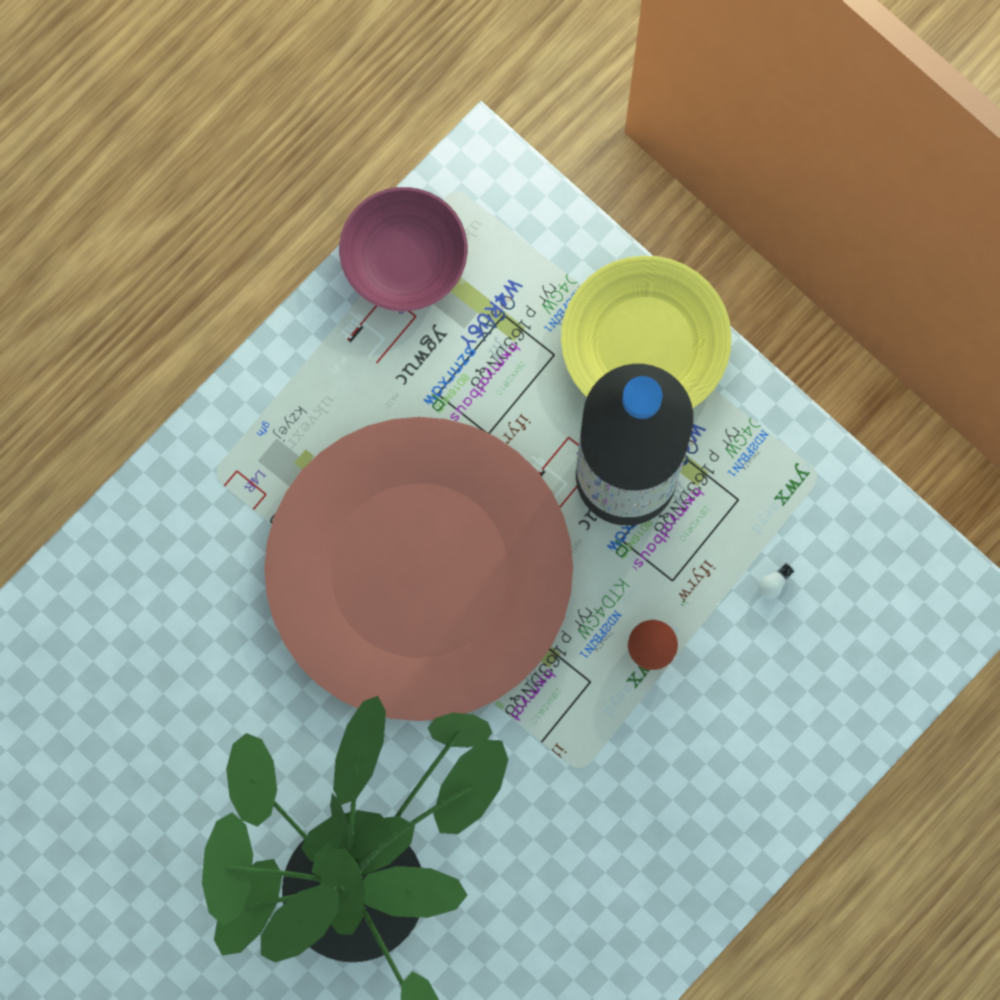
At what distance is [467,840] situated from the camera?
106.08 inches

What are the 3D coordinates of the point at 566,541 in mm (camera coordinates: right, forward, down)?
(57, 2726, 35)

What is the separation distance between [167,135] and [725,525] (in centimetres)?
102.9

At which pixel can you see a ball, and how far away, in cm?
(652,644), 268.3 cm

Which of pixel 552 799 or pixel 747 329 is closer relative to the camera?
pixel 552 799

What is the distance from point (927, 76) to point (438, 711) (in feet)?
2.21

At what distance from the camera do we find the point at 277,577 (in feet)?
8.93

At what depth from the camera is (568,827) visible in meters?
2.70

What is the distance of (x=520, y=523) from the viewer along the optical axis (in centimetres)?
273.6

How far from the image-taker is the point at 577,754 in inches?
106.62

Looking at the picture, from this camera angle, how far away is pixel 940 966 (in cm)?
332.8

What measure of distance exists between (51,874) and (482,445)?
516mm

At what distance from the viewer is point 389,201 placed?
9.130ft

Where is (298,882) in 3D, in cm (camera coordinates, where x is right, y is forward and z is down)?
(-16.3, 258.3, 31.0)

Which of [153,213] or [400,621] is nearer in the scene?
[400,621]

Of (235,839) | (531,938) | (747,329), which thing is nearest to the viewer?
(235,839)

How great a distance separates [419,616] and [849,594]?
0.37 meters

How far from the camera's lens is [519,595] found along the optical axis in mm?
2726
